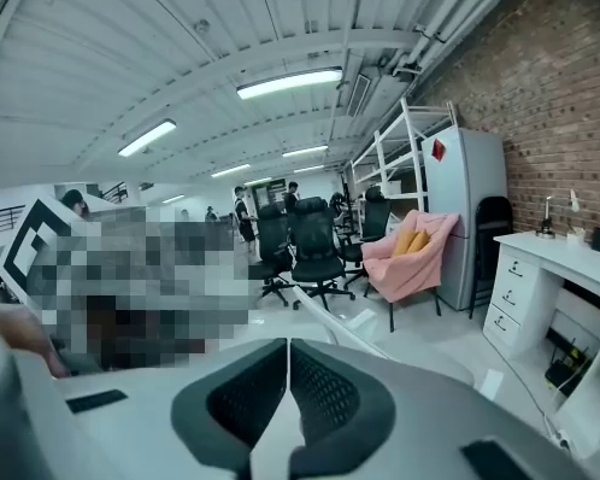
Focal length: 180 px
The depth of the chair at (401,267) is 1.3 metres.
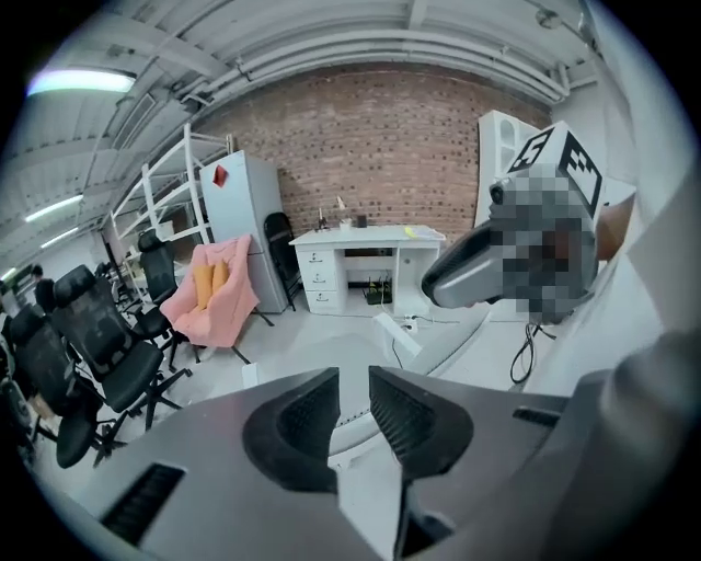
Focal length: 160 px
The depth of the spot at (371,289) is 1.9 metres.
